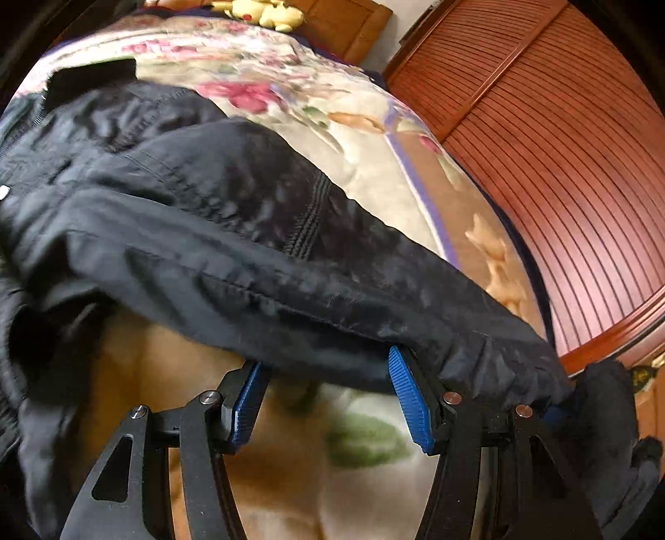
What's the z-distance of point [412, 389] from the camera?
3.2 in

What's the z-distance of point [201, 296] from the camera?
3.4 in

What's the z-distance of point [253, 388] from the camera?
3.1 in

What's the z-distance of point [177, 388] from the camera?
3.5 in

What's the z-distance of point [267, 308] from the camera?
3.7 in

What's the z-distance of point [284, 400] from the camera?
4.2 in

